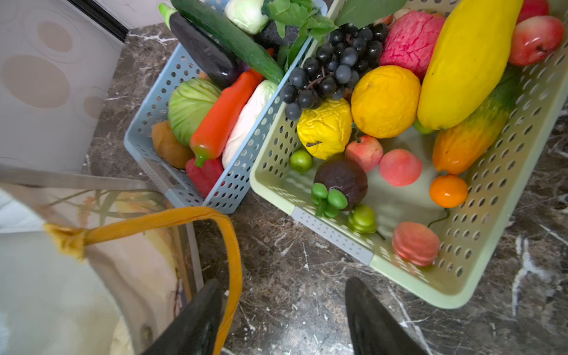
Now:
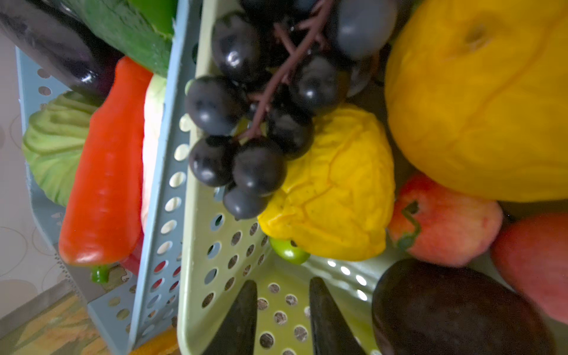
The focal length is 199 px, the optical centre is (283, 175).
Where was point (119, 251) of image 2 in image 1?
[216, 151]
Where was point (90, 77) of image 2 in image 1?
[227, 74]
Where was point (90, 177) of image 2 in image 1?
[217, 112]
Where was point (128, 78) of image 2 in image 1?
[249, 78]
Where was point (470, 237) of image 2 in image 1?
[373, 154]
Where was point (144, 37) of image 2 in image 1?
[273, 66]
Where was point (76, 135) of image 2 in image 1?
[208, 96]
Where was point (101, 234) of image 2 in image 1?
[214, 138]
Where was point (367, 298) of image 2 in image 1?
hidden
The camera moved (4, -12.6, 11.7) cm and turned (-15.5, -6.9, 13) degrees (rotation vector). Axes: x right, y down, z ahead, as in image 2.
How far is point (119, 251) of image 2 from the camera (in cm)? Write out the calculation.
Same point in image 1: (216, 151)
Lens distortion: small
Corrected for the turn = (216, 151) rotated by (15.5, 6.9, -13) degrees = (229, 109)
Shift in y = 109 - 251 = -142 px
Pixels from centre = 109 - 175 = -66 px
Depth = (focal length * move down - pixels from centre * move ahead) / shift = (199 * (-12.6) - (-66) * 11.7) / (-142) = (-2507.4 - (-772.2)) / (-142) = -1735.2 / (-142) = 12.2 cm
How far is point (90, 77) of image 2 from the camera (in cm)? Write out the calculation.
Same point in image 1: (227, 74)
Lens distortion: small, but non-square pixels can throw off triangulation
Depth ~ 12.6 cm
